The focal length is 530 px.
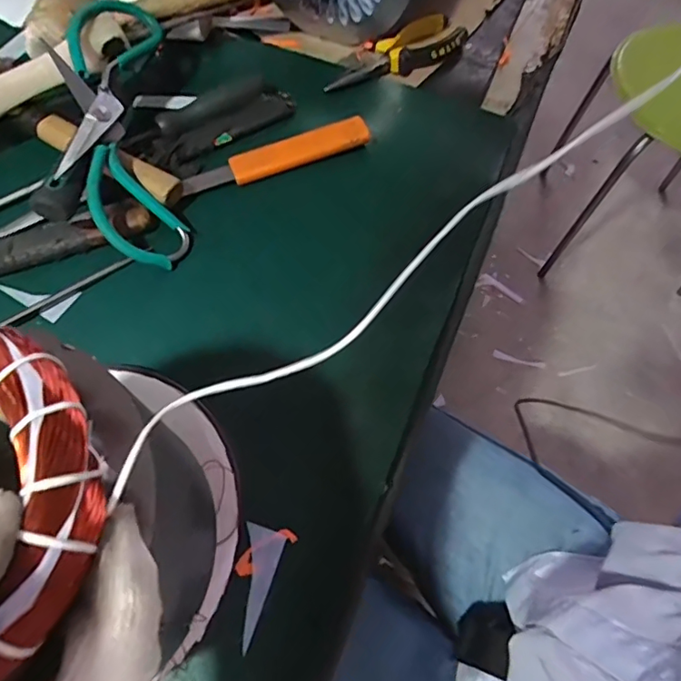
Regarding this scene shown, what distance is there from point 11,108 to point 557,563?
60.1cm

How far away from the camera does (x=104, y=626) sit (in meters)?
0.152

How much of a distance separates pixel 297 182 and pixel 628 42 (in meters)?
0.966

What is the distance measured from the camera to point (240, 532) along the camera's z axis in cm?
32.4

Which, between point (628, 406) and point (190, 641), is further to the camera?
point (628, 406)

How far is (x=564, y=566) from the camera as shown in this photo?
46.7cm

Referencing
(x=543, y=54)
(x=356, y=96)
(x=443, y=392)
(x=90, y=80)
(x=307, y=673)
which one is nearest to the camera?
(x=307, y=673)

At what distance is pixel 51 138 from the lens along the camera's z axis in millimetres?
427

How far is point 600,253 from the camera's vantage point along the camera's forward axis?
142.1 cm

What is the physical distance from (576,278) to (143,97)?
1212 millimetres

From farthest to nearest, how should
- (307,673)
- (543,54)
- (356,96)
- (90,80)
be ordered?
1. (543,54)
2. (356,96)
3. (90,80)
4. (307,673)

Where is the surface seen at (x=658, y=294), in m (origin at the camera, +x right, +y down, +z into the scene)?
(0.849, -0.122, 1.419)

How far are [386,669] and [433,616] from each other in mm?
104

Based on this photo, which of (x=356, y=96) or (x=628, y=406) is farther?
(x=628, y=406)

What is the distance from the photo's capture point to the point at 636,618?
0.972 ft

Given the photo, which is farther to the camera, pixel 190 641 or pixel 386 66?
pixel 386 66

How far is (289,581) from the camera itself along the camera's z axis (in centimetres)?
35.8

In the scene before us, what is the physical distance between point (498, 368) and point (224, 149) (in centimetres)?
93.7

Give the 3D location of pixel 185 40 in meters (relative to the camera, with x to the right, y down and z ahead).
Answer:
(-0.151, -0.293, 0.518)

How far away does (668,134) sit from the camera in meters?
0.957

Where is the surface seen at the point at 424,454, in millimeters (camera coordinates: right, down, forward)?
(90, 122, 567)

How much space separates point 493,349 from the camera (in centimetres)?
125.2

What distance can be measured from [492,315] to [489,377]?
0.169 meters
